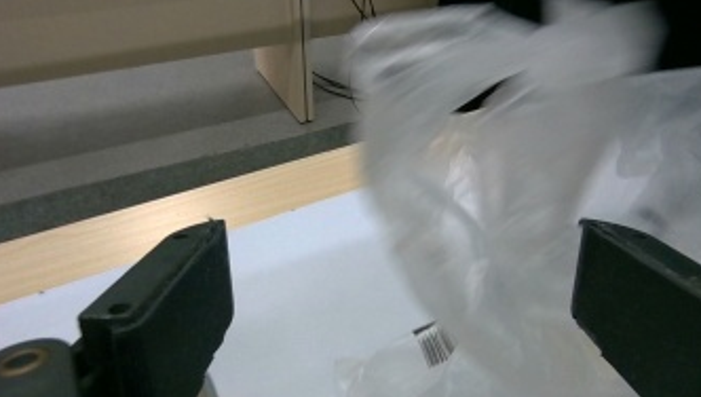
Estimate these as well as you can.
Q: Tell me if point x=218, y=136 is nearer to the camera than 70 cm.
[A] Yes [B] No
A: B
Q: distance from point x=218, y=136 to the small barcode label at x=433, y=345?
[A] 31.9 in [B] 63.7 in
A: B
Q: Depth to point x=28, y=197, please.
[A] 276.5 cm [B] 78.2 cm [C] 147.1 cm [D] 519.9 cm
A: C
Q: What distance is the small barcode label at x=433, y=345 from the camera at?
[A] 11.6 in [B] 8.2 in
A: A
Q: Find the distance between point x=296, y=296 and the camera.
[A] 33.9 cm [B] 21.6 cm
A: A
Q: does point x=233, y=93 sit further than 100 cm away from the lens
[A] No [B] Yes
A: B
